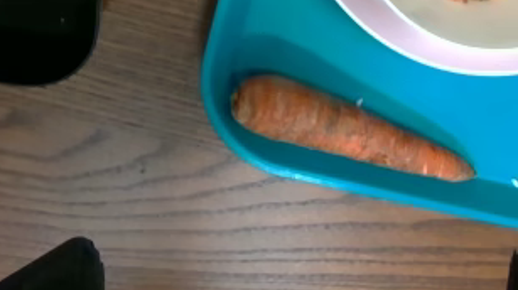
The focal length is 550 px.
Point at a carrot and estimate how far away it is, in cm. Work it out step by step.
Position in the image: (284, 112)
Opposite edges: (346, 157), (361, 110)
Apparent size = √((361 − 346)² + (157 − 110)²) = 49 px
True size ≈ 2.2 cm
Depth = focal length × true size / apparent size = 550 × 2.2 / 49 = 24.7 cm
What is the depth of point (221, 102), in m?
0.240
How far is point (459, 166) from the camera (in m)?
0.265
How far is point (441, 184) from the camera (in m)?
0.271
